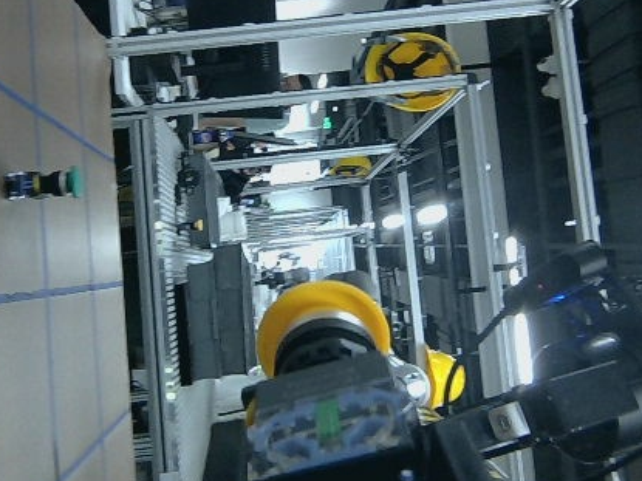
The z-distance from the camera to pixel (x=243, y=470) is 6in.
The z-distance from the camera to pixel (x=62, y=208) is 40in.
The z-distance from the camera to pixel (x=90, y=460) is 41in.
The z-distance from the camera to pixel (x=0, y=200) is 31in.
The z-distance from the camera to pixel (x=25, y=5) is 36in.
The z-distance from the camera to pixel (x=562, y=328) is 17in.
